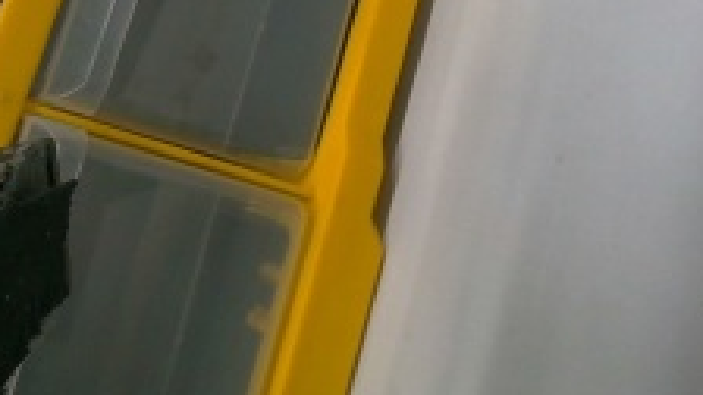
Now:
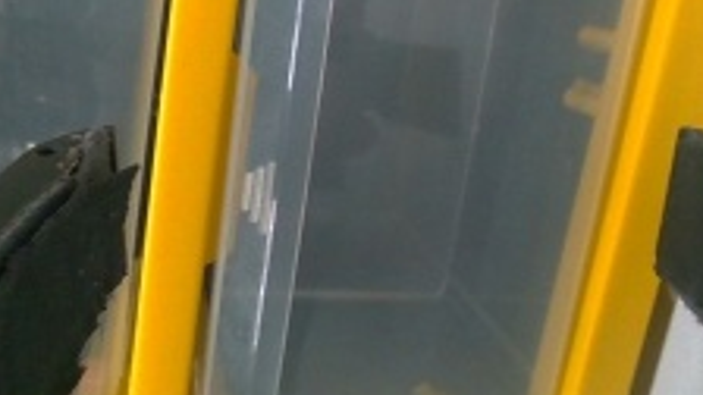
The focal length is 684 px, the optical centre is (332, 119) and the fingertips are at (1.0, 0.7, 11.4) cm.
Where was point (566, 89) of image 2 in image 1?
[248, 311]
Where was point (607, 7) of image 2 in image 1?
[278, 250]
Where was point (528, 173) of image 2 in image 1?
[209, 378]
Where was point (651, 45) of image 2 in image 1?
[301, 284]
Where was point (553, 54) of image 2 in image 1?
[242, 281]
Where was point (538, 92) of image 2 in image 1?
[229, 311]
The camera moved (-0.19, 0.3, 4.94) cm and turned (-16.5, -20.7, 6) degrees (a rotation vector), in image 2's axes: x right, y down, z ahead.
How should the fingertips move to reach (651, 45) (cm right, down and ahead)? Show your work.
In image 1: (301, 284)
Lens distortion: small
Corrected for the turn = (301, 284) rotated by (16.5, 20.7, -6) degrees = (562, 74)
Parallax in x = 562 - 651 = -89 px
Pixels from centre = 562 - 332 = 230 px
Depth = (focal length * move right - pixels from centre * move ahead) / parallax = (684 * (-0.19) - 230 * 4.94) / (-89) = (-129.96 - 1136.2) / (-89) = -1266.16 / (-89) = 14.2 cm
Right of the camera = (x - centre x) * depth / focal length = (651 - 332) * 14.2 / 684 = 6.6 cm
Down from the camera = (y - centre y) * depth / focal length = (45 - 119) * 14.2 / 684 = -1.5 cm
From the fingertips = (right, down, depth) - fingertips = (6.6, -1.5, 14.2) - (1.0, 0.7, 11.4) = (5.6, -2.2, 2.8) cm
Is that point where the fingertips would close? no
